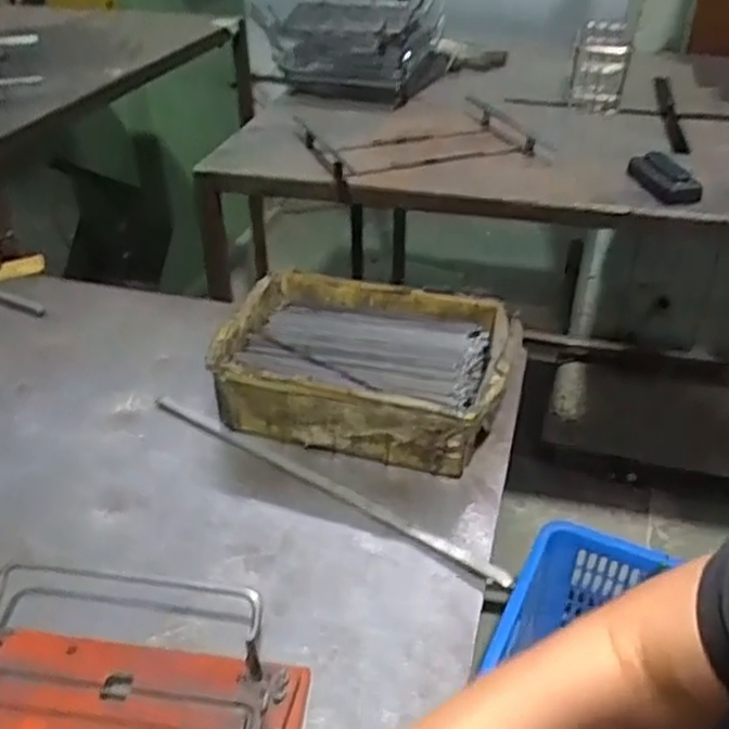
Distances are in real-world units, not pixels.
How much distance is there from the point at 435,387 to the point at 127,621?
30.2 centimetres

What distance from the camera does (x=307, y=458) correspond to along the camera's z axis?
64.4 cm

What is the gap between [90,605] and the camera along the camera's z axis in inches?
20.67

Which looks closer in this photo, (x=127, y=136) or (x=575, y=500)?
(x=575, y=500)

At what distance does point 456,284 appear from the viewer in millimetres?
2497

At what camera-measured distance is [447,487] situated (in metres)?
0.618

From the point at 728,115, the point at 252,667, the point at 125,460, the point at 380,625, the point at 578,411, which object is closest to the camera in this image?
the point at 252,667

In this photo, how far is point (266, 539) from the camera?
56.8 cm

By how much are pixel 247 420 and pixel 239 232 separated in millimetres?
1940

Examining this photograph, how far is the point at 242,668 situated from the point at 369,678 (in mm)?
82

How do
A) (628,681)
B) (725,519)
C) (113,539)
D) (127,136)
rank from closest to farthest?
1. (628,681)
2. (113,539)
3. (725,519)
4. (127,136)

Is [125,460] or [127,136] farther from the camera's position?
[127,136]

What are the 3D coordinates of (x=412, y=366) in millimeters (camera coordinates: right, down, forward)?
(43, 1, 657)

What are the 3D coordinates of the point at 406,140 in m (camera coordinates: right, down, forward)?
(0.057, -0.304, 1.007)

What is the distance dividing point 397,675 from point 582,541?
26.69 inches

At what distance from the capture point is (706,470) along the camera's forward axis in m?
1.561

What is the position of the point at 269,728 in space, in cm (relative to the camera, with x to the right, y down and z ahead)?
(-5.6, 21.4, 43.6)

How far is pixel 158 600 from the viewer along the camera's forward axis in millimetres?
526

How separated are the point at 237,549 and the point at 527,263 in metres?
1.990

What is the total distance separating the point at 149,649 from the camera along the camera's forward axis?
0.482 metres

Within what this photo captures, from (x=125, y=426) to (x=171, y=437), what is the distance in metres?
0.052

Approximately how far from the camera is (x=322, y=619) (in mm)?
519

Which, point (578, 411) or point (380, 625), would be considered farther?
point (578, 411)
